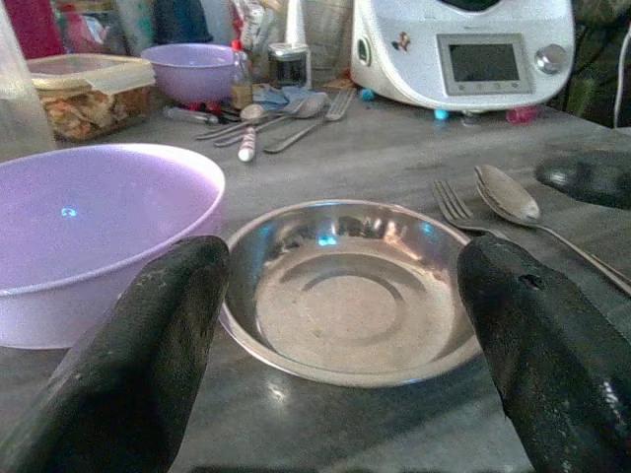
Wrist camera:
Input: Please tell me the depth of the spot at x=156, y=308 as seen from the camera. Tell me briefly.
Output: About 6.5 centimetres.
Input: Depth of the spot at x=49, y=128 from the viewer? Tell me briefly.
Output: Approximately 34.2 centimetres.
Input: Estimate the extra distance from the camera to the spot at x=428, y=166 compared with the spot at x=36, y=384. Tell me briefly.
Output: Roughly 21.5 centimetres farther from the camera.
Input: Let me know the depth of the spot at x=283, y=353. Tell me briefly.
Output: 18.5 centimetres.
Input: How much distance lies between the spot at x=116, y=112 and the spot at x=36, y=384, point to point? Tell me briefly.
Output: Close to 34.5 centimetres.
Input: Could you estimate how far the spot at x=116, y=112 is from the camera? Tell me briefly.
Output: About 43.6 centimetres from the camera.
Input: Tell me how far into the scene the spot at x=432, y=68 sits, measured from the camera. Tell me briefly.
Output: Close to 49.1 centimetres.
